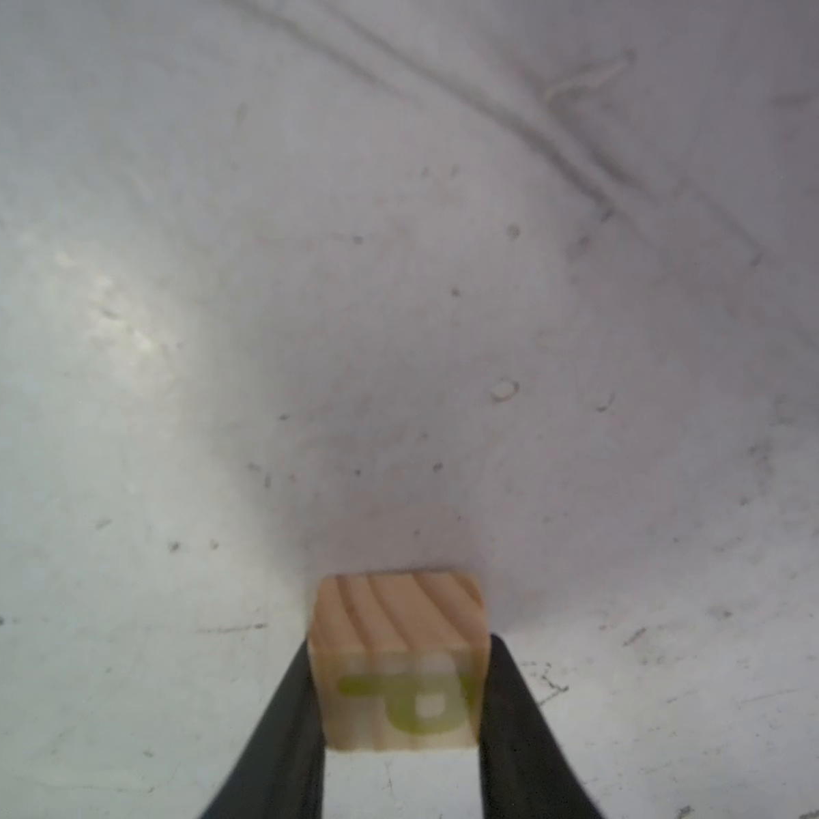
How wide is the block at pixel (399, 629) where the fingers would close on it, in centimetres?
3.0 cm
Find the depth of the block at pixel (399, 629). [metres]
0.078 m
